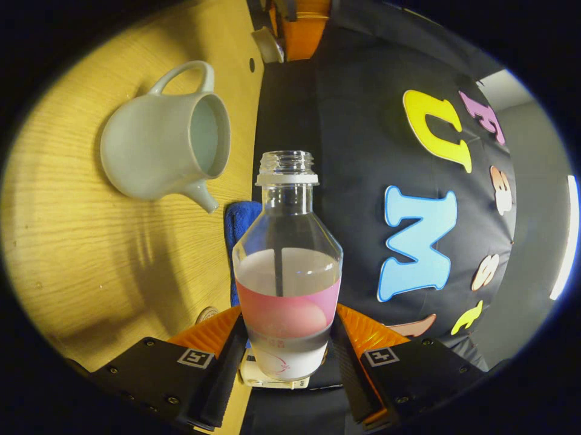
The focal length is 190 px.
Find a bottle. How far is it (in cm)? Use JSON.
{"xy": [287, 252], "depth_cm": 7.8}
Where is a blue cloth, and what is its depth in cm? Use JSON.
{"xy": [241, 213], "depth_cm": 35.8}
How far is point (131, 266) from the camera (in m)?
0.13
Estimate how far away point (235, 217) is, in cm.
33.9
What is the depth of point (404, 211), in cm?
45.2
